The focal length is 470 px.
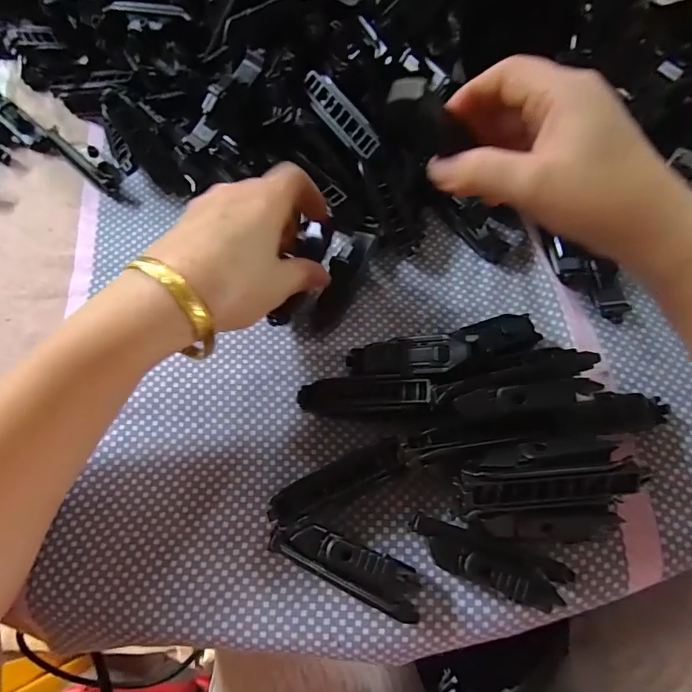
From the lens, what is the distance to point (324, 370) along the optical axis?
11.34 inches

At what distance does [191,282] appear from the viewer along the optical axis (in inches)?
7.93

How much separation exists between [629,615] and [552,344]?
0.197m

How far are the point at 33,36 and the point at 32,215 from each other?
0.139 m

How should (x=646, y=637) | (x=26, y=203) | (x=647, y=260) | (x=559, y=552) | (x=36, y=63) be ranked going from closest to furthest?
1. (x=647, y=260)
2. (x=559, y=552)
3. (x=646, y=637)
4. (x=26, y=203)
5. (x=36, y=63)

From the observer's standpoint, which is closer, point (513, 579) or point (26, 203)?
point (513, 579)

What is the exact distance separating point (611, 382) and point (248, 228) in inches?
8.89

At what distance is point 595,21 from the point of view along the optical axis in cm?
34.9

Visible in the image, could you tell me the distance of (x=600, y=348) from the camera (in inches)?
11.37

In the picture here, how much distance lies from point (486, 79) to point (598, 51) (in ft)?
0.674

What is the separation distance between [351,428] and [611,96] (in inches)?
8.03

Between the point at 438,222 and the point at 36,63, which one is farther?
the point at 36,63

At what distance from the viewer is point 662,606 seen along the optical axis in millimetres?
304

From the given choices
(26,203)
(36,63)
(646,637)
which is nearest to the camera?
(646,637)

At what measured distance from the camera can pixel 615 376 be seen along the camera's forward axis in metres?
0.282

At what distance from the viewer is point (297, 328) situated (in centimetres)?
30.1

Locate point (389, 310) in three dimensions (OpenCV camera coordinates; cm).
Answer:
(2.8, -2.3, 30.3)

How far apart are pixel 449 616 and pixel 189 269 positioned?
0.686 ft

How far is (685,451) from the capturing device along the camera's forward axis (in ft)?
0.867

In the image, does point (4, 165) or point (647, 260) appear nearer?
point (647, 260)

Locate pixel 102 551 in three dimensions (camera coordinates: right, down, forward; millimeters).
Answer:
(-131, 111, 255)

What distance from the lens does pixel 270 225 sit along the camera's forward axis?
0.743 ft

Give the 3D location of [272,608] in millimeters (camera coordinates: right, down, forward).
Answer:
(-43, 155, 280)
